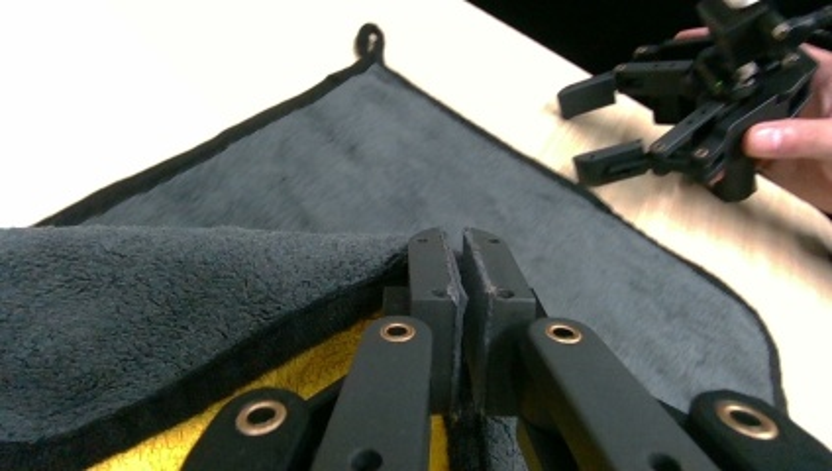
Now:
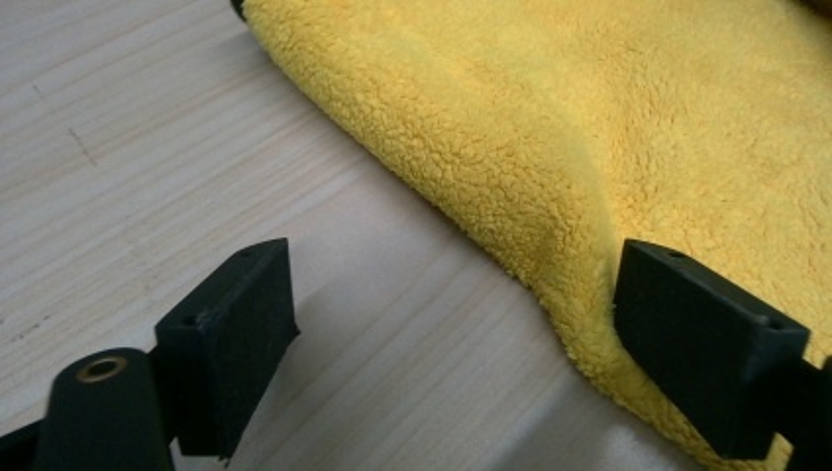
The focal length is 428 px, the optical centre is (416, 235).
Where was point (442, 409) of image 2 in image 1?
out of view
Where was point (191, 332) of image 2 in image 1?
on the gripper
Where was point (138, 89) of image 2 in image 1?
out of view
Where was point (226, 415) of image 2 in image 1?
on the gripper
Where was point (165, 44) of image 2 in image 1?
out of view
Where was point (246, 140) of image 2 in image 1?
out of view
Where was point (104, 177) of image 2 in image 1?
out of view
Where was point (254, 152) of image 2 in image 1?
out of view
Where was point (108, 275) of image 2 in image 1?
out of view
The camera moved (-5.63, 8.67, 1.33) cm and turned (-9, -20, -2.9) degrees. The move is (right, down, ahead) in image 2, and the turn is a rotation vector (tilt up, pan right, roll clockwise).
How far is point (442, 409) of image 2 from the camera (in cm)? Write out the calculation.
Same point in image 1: out of view, so can't triangulate
Depth by eye ~ 9.8 cm
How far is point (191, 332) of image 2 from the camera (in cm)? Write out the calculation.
Same point in image 1: it moves with the camera, so can't triangulate
Depth by eye ~ 6.0 cm
